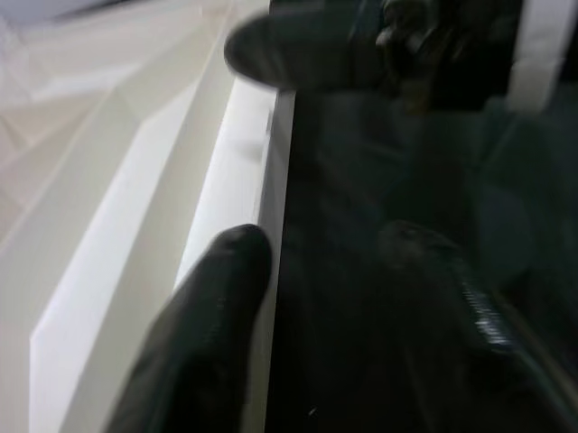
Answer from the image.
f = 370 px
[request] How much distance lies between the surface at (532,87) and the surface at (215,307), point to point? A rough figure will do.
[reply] About 10cm apart.
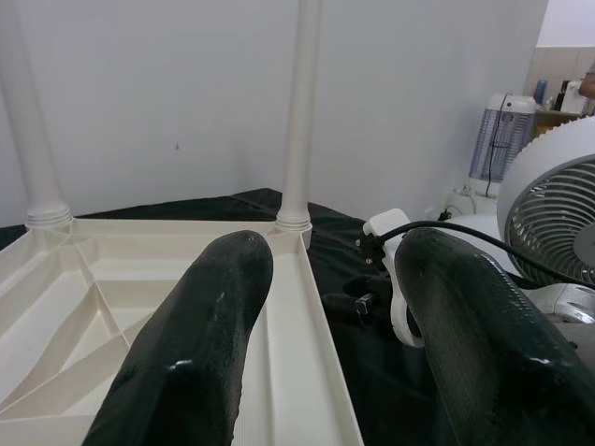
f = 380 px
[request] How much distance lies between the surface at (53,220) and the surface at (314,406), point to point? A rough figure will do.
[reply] About 36cm apart.
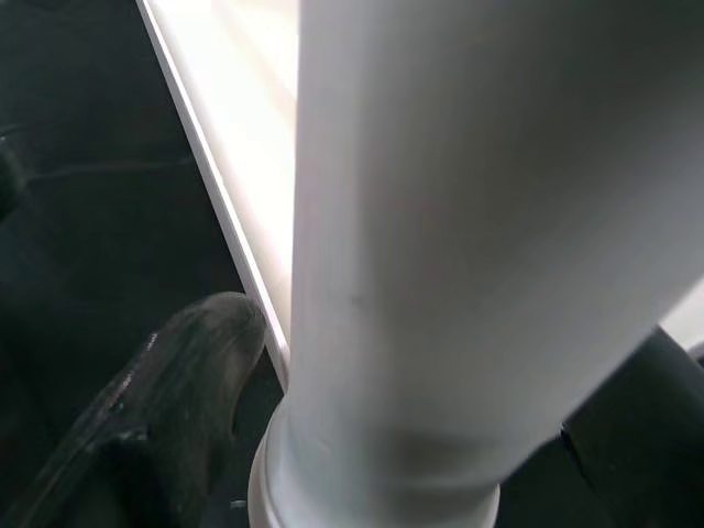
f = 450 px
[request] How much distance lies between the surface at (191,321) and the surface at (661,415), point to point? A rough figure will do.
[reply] About 7cm apart.
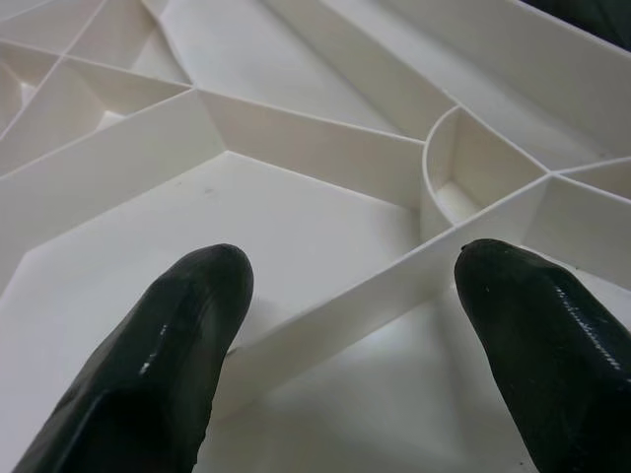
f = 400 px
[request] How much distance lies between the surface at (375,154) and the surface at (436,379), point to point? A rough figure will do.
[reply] About 8cm apart.
